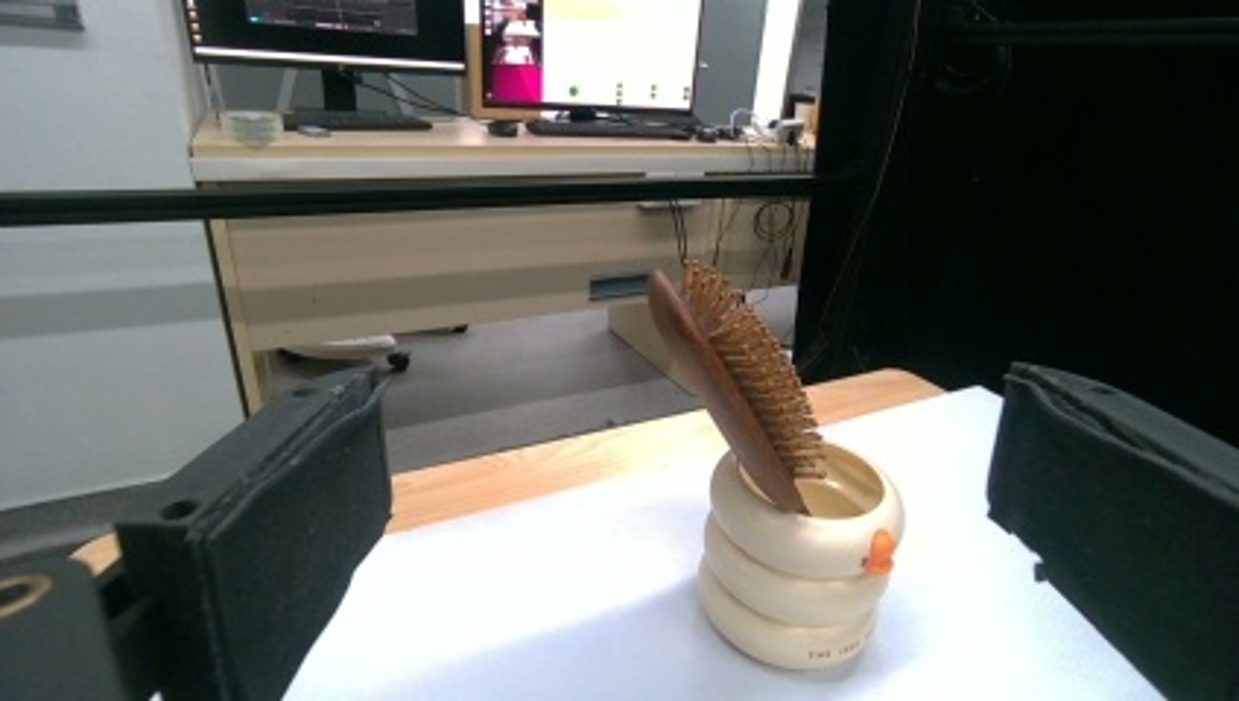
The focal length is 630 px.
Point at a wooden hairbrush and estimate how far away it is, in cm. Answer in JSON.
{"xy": [720, 343], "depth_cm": 26.4}
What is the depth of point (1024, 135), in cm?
135.0
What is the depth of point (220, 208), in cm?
90.2
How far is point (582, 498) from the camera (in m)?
0.47
